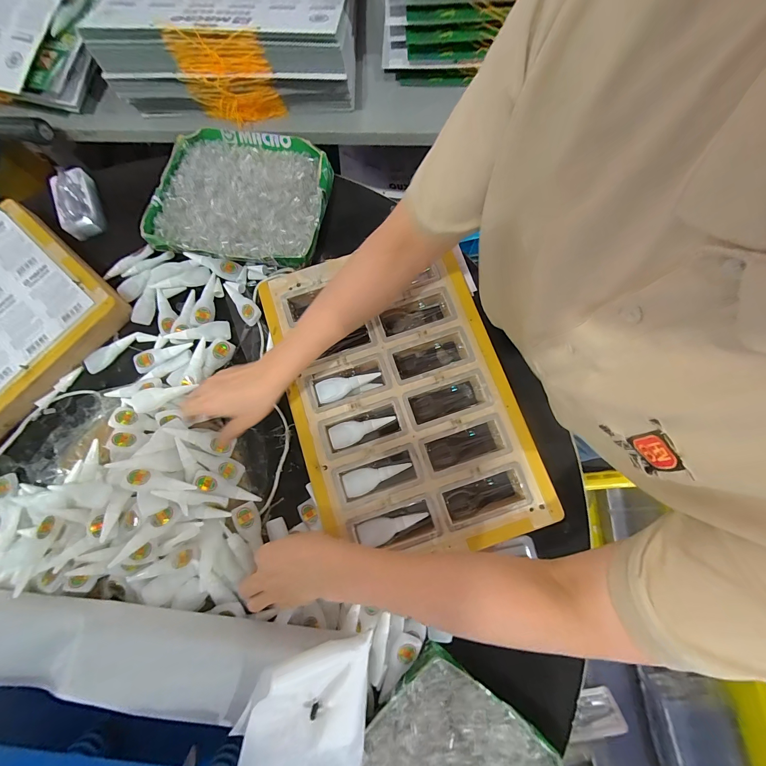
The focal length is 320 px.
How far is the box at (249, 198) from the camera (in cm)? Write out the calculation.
Edges: (150, 198), (329, 198)
True size ≈ 28.1 cm
Apparent size = 329 − 150 = 179 px
Depth = focal length × true size / apparent size = 320 × 28.1 / 179 = 50.2 cm
